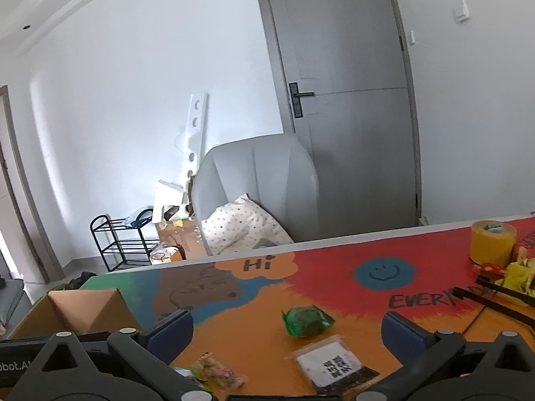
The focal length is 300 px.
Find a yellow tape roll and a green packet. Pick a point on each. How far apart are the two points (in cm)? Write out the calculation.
Yellow tape roll: at (492, 241), depth ≈ 36.7 cm
Green packet: at (307, 320), depth ≈ 33.5 cm
Difference in the image plane ≈ 29.7 cm
Depth difference = 36.7 − 33.5 = 3.2 cm
Total distance = √(difference in the image plane² + depth difference²) = √(29.7² + 3.2²) = 29.9 cm
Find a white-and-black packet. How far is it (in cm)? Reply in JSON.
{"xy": [334, 367], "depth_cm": 26.4}
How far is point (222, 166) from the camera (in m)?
1.096
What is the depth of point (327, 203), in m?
2.052
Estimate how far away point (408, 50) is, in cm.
150.4
